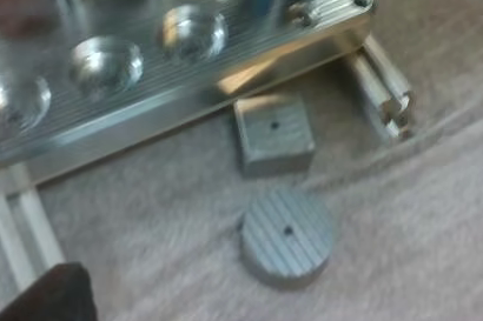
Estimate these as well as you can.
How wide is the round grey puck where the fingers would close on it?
Approximately 5 cm.
